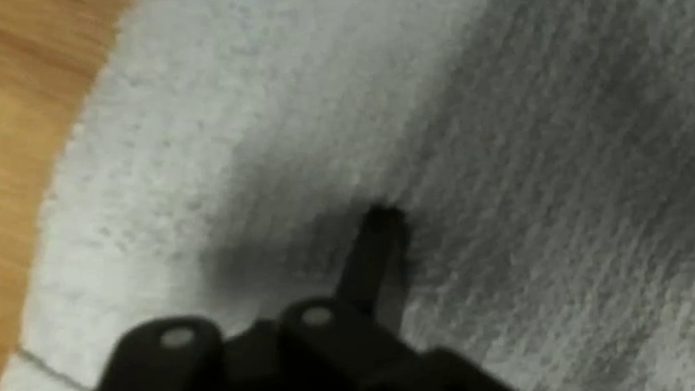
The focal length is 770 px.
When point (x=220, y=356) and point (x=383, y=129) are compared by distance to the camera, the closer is point (x=220, y=356).
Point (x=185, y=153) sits 5.9 inches from the camera.
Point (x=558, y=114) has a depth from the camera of 5.6 inches.
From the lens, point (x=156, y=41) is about 5.6 inches away.
